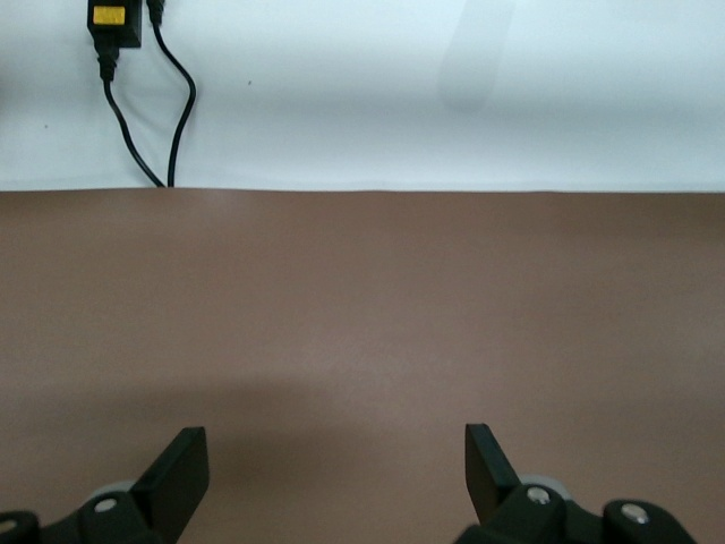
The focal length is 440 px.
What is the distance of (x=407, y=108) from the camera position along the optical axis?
0.502 metres

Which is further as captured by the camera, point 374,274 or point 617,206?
point 617,206

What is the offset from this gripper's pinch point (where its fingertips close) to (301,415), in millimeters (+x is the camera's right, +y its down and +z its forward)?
(-46, 68, 230)

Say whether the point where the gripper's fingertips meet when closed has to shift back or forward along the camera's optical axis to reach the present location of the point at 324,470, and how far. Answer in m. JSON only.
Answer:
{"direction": "forward", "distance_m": 0.221}

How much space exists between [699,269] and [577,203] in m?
0.155

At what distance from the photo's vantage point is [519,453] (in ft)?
1.343

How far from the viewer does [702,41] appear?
58.0cm

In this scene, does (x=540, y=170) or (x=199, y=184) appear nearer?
(x=199, y=184)

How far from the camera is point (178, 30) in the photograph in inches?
19.13

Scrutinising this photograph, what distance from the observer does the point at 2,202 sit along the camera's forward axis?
41.0cm

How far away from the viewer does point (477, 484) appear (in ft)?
0.435

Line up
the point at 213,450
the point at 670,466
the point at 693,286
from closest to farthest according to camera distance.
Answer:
the point at 213,450 < the point at 670,466 < the point at 693,286

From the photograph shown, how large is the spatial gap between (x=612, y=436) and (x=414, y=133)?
376 mm

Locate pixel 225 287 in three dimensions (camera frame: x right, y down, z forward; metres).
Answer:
(-0.132, 0.013, 0.415)

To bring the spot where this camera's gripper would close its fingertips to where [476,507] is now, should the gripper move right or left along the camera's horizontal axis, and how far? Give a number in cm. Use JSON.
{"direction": "right", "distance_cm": 4.5}

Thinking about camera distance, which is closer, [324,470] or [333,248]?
[324,470]

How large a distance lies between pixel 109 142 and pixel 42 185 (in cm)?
7.5

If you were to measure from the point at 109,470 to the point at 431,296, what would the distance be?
12.70 inches

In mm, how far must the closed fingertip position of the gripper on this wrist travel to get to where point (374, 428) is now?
249

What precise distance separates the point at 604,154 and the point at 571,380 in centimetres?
27.8

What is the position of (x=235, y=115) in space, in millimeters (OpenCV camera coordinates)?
(-141, -171, 471)

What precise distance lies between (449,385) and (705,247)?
34.5 cm

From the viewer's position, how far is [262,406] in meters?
0.392

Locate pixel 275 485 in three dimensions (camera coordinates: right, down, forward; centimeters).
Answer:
(-7.7, 18.3, 37.7)

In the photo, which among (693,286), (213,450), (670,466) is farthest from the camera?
(693,286)

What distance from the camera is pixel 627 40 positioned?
0.565 metres

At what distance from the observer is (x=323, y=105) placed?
0.489 m
